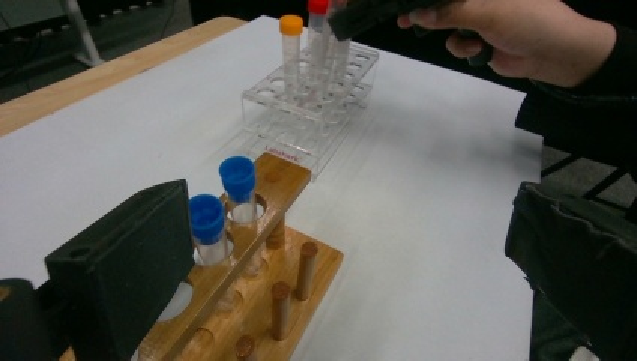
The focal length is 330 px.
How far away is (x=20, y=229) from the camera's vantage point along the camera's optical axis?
25.6cm

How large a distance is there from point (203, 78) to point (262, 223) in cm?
33.3

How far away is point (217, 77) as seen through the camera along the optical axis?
444 millimetres

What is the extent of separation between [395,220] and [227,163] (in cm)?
18.5

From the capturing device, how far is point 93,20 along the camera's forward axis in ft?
6.324

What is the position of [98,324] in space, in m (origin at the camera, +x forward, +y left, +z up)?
(0.057, 0.039, -0.025)

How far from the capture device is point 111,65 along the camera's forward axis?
18.94 inches

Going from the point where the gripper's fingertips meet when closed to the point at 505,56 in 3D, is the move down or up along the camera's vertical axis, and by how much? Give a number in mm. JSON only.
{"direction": "up", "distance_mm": 116}

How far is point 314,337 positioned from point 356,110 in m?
0.280

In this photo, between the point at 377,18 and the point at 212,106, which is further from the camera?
the point at 212,106

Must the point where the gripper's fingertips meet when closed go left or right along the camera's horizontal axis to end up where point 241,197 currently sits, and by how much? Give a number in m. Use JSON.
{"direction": "left", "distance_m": 0.046}

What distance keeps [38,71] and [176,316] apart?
1.965m

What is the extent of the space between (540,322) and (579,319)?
0.219 meters

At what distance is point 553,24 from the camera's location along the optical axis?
24.9cm

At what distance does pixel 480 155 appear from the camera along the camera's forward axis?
0.370 metres

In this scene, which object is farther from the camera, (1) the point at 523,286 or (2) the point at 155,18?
(2) the point at 155,18

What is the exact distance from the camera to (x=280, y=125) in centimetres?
35.0

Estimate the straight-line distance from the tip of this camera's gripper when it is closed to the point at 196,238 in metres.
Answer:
0.067

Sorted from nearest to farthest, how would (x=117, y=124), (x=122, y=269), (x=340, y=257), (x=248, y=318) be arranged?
1. (x=122, y=269)
2. (x=248, y=318)
3. (x=340, y=257)
4. (x=117, y=124)

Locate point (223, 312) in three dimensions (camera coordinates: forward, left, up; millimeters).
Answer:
(209, 61, -84)

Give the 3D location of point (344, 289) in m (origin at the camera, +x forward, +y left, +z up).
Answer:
(0.243, -0.020, -0.081)

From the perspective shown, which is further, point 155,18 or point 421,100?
point 155,18

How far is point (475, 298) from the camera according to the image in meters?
0.246

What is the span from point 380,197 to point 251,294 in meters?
0.152

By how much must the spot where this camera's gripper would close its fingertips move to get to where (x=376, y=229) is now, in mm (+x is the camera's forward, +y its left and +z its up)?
(171, -41, -35)

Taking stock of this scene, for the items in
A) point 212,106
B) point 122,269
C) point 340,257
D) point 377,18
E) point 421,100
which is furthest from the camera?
point 421,100

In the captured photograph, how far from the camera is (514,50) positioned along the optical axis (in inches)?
10.52
